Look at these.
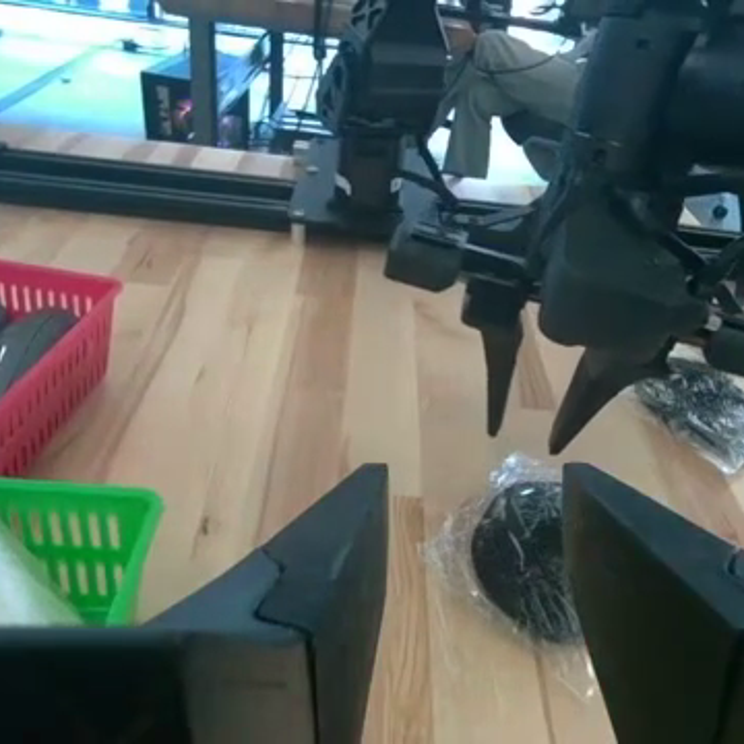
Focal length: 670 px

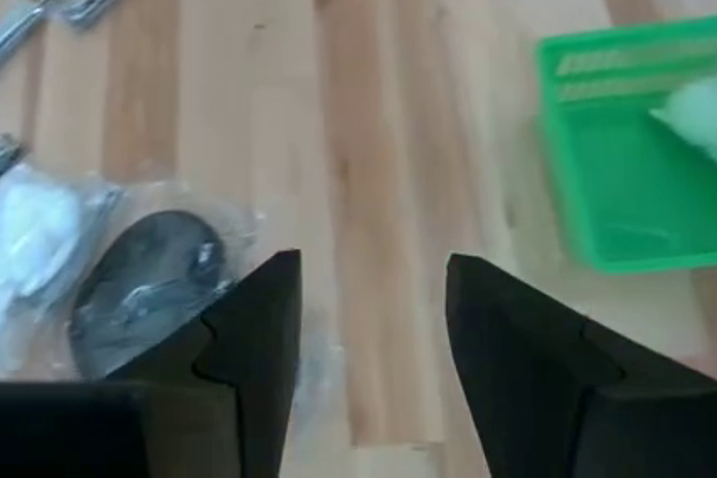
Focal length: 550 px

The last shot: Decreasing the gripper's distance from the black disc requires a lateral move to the left.
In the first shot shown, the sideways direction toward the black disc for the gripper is right.
